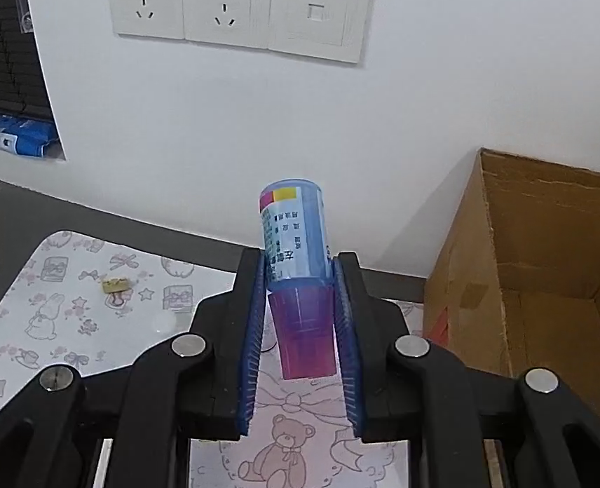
From the look of it, the surface at (x=187, y=162) is 50.3 centimeters from the camera.
The printed label at (x=296, y=271) is at a depth of 12.1 centimeters.
The open cardboard box at (x=573, y=306) has a depth from the camera of 51.7 centimeters.
The camera's distance to the gold binder clip at (x=115, y=287) comes out to 51.6 centimeters.
The surface at (x=540, y=104) and the open cardboard box at (x=573, y=306) sit about 31.1 centimeters from each other.
Seen from the camera, the surface at (x=217, y=378) lies at a depth of 7.9 centimeters.
